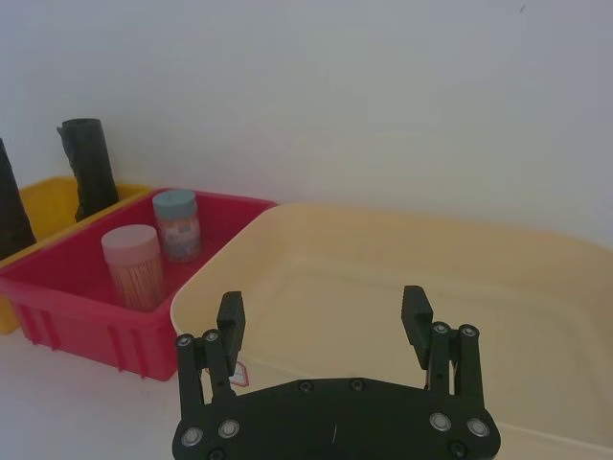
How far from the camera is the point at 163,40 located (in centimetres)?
43.5

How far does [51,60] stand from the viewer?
0.491m

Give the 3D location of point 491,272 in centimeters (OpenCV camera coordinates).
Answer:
(19.7, 4.6, 40.1)

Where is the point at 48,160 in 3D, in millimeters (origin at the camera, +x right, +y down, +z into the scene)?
(-396, -106, 568)

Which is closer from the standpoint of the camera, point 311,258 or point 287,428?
point 287,428

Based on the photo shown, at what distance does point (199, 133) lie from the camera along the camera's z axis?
0.474 m

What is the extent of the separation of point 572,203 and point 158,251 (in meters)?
0.419

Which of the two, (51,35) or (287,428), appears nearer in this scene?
(287,428)

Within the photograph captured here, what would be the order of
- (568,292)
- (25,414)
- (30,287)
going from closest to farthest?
(25,414) → (30,287) → (568,292)

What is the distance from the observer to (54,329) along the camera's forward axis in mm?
318

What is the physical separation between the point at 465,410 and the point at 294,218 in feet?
1.159

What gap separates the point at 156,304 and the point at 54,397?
0.368 feet

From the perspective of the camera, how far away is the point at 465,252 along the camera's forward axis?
40.4cm

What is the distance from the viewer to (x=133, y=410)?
282mm

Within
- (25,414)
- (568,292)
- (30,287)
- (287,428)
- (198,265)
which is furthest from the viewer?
(198,265)

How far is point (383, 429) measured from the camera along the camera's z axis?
3.99 inches

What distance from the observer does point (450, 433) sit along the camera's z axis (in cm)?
9.9

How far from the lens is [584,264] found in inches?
14.07

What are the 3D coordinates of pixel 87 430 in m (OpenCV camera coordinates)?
(-0.159, 0.145, 0.268)

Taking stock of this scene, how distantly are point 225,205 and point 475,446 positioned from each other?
0.424 meters

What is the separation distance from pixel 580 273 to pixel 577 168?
4.05 inches

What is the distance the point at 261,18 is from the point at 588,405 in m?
0.455

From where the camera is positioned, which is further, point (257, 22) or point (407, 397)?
point (257, 22)
